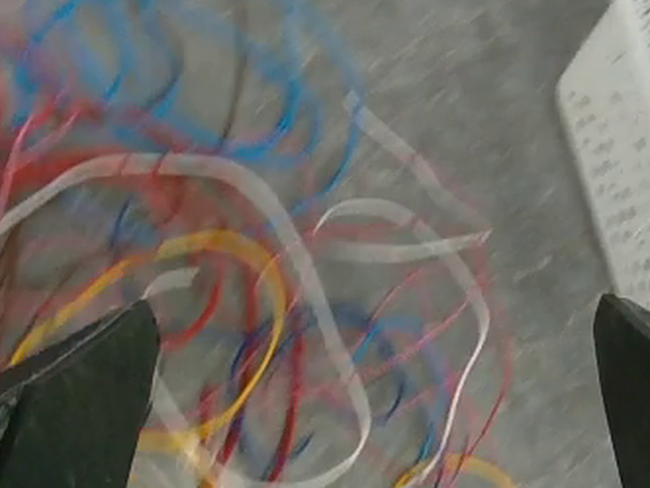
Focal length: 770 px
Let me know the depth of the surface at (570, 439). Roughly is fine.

17 inches

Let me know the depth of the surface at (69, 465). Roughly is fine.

4 inches

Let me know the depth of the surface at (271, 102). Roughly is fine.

16 inches

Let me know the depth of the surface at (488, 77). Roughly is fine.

18 inches

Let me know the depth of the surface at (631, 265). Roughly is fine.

17 inches

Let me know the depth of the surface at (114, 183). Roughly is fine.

14 inches

